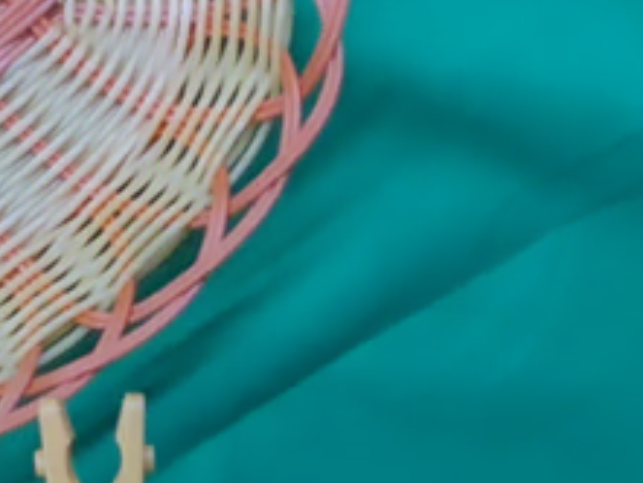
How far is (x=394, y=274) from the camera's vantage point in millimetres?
351

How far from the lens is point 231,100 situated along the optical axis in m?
0.32

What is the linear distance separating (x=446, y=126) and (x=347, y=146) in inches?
1.13

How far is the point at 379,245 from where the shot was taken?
34.9 centimetres

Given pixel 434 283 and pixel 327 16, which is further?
pixel 434 283

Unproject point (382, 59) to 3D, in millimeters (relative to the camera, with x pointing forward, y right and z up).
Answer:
(349, 16, 47)

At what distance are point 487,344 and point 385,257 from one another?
0.04 m

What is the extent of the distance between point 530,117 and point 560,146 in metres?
0.01

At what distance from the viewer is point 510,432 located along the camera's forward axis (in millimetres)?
364

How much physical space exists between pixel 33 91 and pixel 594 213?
158 mm

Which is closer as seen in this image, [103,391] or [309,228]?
[103,391]

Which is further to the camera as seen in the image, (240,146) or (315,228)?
(315,228)

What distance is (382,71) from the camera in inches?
13.75

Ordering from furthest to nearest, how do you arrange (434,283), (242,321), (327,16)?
(434,283), (242,321), (327,16)

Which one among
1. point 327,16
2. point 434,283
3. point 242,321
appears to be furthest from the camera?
point 434,283

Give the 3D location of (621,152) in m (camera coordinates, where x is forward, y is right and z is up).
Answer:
(0.376, 0.080, 0.024)

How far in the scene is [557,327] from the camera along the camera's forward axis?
1.212 ft

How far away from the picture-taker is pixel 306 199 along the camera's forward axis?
0.34 meters

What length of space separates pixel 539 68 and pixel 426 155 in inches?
1.61

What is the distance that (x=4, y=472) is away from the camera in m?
0.31

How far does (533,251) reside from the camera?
0.37 m

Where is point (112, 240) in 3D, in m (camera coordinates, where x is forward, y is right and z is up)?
(0.304, -0.049, 0.000)

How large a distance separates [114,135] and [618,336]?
6.02 inches
